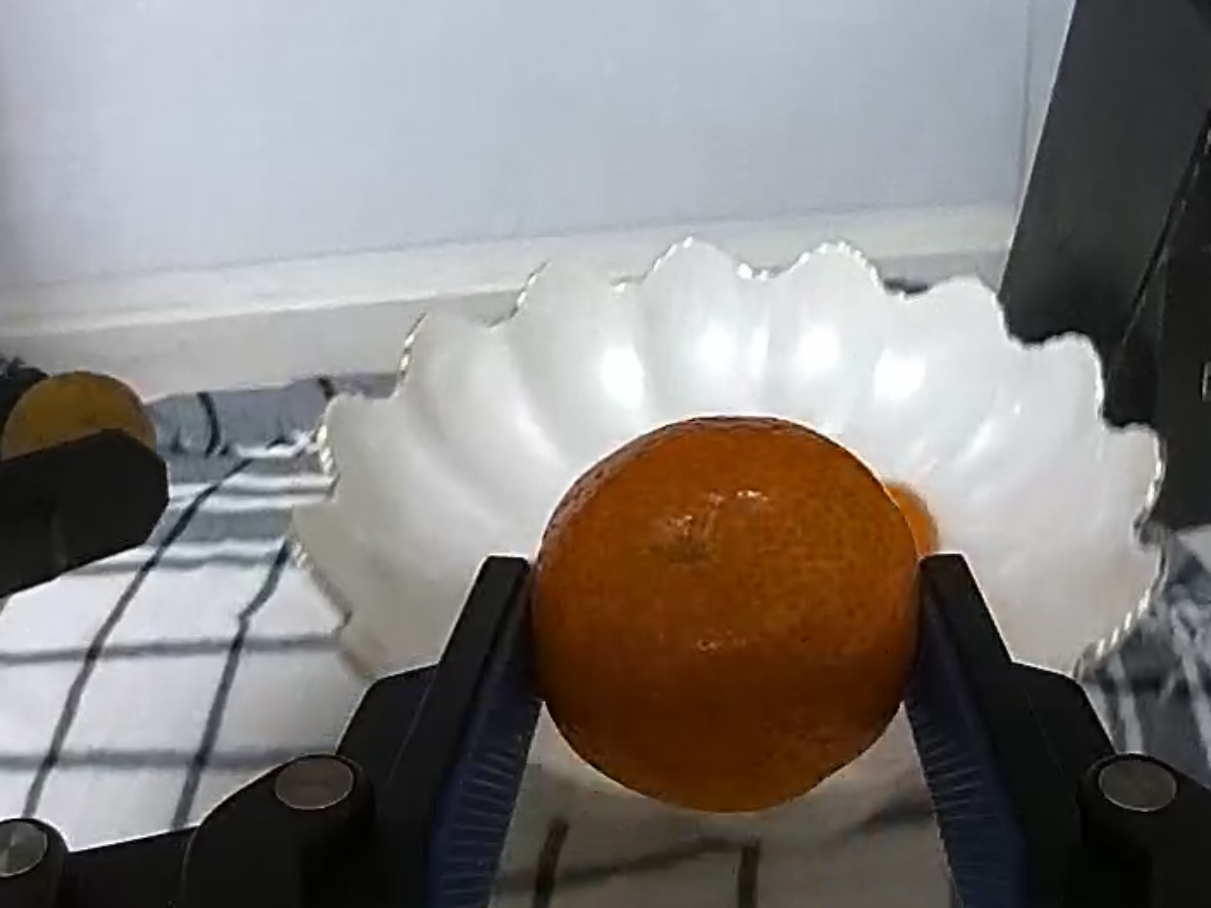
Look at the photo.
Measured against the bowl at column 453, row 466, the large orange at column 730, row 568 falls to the right in the image.
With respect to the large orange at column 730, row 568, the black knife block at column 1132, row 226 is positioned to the right in the frame.
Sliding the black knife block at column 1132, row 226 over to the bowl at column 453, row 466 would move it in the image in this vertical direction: down.
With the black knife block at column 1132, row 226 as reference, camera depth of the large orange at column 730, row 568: closer.
